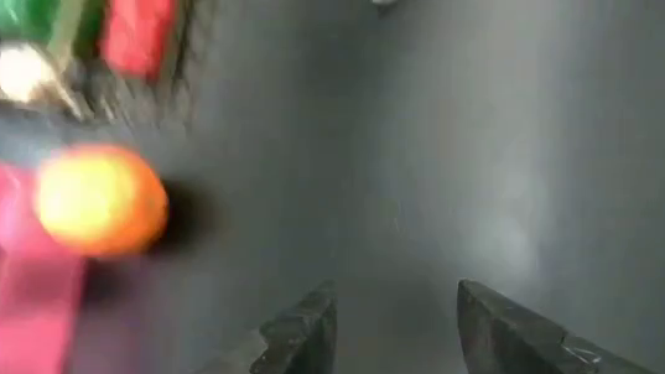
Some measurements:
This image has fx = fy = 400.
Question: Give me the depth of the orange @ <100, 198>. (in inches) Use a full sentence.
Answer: The distance from the camera to the orange @ <100, 198> is 9.7 in.

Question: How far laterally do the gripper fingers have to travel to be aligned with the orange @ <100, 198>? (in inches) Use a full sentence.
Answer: The side-to-side move that centers the gripper on the orange @ <100, 198> is 6.8 in left.

